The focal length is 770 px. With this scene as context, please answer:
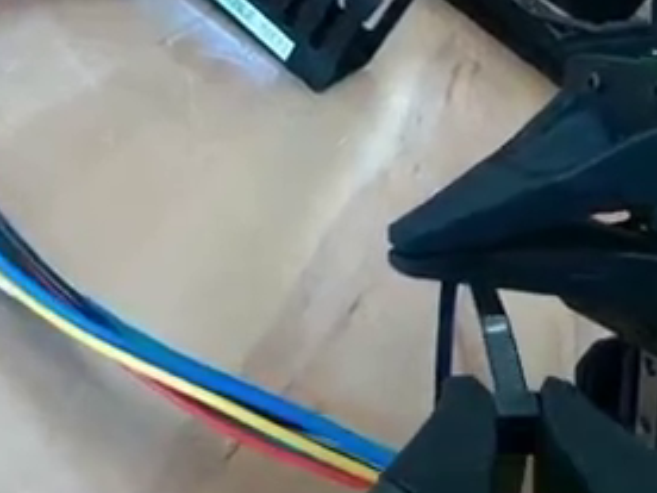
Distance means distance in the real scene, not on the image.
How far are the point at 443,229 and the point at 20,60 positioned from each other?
145mm

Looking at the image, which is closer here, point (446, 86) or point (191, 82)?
point (191, 82)

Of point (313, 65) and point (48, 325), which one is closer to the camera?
point (48, 325)

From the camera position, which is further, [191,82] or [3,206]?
[191,82]

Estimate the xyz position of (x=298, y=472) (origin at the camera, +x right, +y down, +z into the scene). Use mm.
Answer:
(-7, 56, 191)

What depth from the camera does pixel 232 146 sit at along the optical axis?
0.272 m

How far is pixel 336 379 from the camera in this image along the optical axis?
219 mm

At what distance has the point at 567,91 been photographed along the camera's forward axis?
203mm

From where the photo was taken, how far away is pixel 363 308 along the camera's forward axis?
9.72 inches

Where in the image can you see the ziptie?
(493, 348)

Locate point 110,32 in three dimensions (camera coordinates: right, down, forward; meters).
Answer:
(-0.074, -0.074, 0.284)

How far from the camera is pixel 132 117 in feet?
0.843

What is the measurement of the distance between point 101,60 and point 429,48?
8.32 inches

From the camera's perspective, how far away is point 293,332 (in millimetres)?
224

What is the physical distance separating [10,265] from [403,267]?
0.294 feet

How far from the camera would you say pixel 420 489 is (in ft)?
0.230

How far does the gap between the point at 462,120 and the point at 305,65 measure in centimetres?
10.0

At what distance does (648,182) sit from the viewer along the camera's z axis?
17.6 cm
